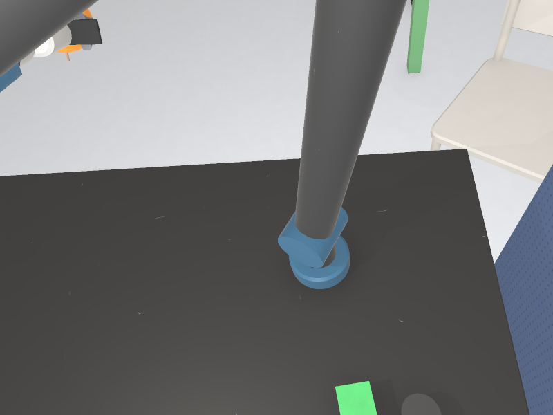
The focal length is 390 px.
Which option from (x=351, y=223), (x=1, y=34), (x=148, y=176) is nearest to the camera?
(x=1, y=34)

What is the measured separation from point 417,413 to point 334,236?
221 millimetres

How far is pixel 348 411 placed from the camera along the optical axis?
0.450 meters

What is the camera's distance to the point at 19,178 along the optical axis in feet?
2.828

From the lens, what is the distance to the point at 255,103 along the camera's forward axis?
83.18 inches

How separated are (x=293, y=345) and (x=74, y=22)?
470 mm

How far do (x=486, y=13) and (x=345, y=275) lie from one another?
7.334ft

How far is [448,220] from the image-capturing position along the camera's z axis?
1.984 feet

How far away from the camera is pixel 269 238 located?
64.8 cm

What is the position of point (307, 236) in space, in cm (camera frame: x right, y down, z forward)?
(3.8, 3.6, 48.4)

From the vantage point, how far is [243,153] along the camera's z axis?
6.290ft

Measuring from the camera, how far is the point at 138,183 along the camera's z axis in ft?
2.561

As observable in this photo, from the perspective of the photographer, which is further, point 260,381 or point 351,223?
point 351,223

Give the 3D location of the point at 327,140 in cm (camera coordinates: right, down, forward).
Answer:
(4.1, -5.4, 31.4)

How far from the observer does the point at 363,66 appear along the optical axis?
0.803 feet

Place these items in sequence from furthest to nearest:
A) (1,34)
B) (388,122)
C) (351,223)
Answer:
(388,122) → (351,223) → (1,34)

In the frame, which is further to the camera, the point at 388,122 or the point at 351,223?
the point at 388,122

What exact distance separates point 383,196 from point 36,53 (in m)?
0.510

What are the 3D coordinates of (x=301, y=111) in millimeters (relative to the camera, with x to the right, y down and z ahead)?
(126, -493, 2006)

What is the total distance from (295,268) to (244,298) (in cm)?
9.6

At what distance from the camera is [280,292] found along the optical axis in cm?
59.2

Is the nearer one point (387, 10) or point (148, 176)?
point (387, 10)

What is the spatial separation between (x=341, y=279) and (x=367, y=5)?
1.406 feet
